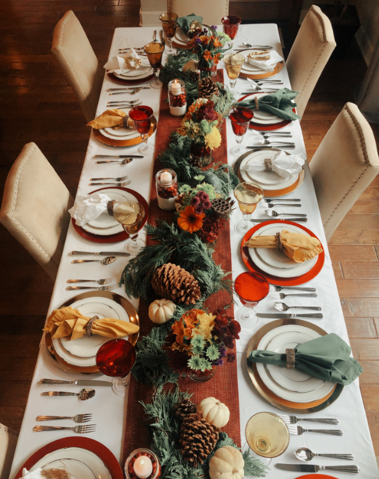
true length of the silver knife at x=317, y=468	0.26 m.
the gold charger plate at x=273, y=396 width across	0.32 m.
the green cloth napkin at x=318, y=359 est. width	0.13 m.
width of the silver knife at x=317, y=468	0.02 m.
